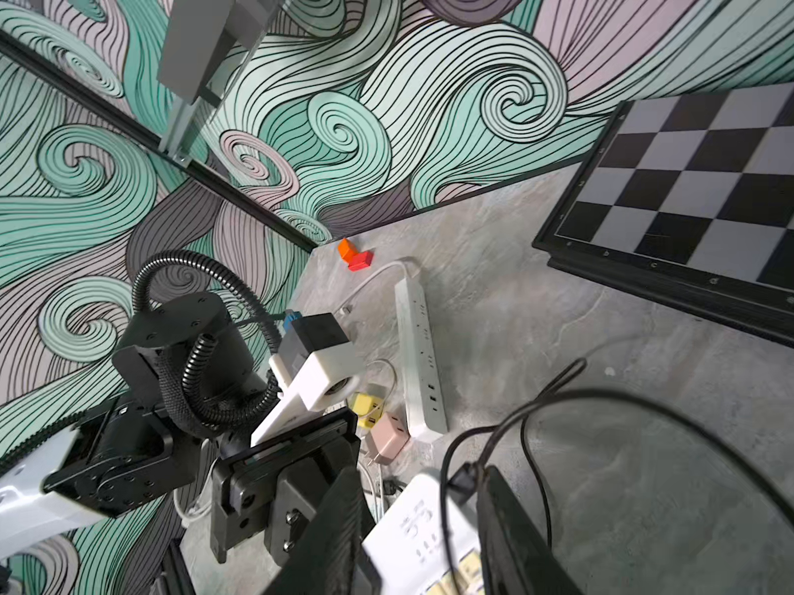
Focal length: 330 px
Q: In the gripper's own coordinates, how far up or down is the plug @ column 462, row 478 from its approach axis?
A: Down: 5.5 cm.
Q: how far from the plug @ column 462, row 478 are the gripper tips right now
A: 7.3 cm.
